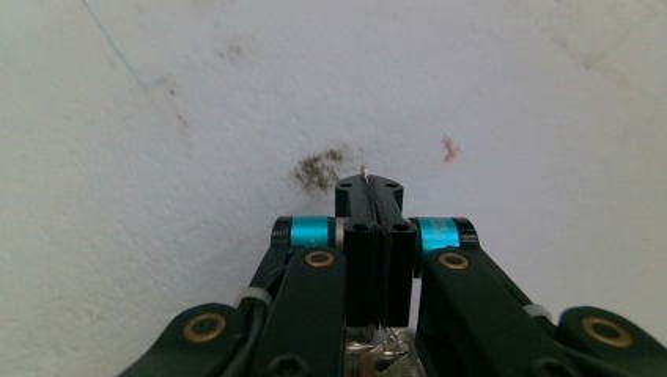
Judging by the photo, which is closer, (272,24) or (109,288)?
(109,288)

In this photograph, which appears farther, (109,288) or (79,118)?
(79,118)

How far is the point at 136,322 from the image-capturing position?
4.54 inches

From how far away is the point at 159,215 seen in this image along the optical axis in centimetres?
12.9

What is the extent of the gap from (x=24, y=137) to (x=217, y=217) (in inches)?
3.47

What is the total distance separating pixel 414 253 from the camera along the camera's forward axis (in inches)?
3.28

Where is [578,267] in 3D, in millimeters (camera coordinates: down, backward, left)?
(31, -132, -95)

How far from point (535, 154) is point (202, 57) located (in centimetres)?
15.6

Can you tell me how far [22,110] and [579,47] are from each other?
0.260 m

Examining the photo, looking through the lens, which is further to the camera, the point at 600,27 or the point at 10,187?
the point at 600,27

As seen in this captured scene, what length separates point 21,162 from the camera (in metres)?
0.134

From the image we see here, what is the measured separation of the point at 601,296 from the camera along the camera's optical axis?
12.9 cm

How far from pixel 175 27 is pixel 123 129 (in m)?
0.058

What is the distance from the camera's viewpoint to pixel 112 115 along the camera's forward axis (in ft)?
0.470

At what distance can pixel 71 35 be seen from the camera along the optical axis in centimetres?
15.8

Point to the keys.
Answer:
(383,355)

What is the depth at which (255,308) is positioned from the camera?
0.213 ft

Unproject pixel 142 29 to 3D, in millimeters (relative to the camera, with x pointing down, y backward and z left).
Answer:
(-76, -162, 91)
